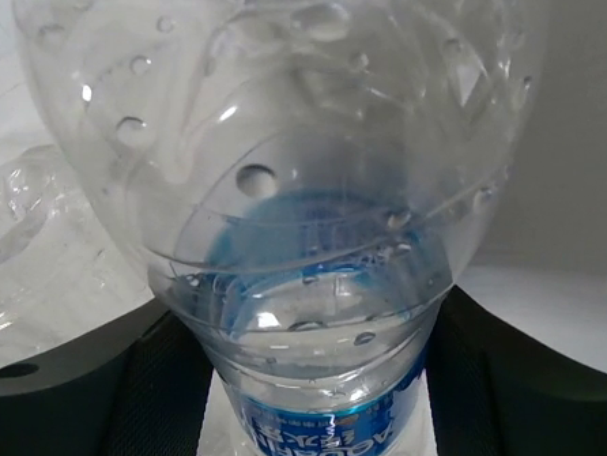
Work out how far the point at 279,34 is from the camera's viewpoint. Looks like 11.1 cm.
Let me check the distance from the point at 336,400 to the point at 247,409. That's roughly 2.2 cm.
What distance separates the point at 385,119 from the point at 372,87? Looks like 0.7 cm.
Not the pixel distance, the real one: how far is the point at 279,34 from the point at 306,302? Straight line: 5.5 cm.
Quick one: depth of the point at 79,30? 13.5 cm or so.
From the camera, how far is the point at 385,119? It's about 11.4 cm away.
Are the camera and the point at 306,302 separated by more than 20 cm? Answer yes or no. No
Depth of the point at 336,400 from the viewer? Around 11.3 cm.
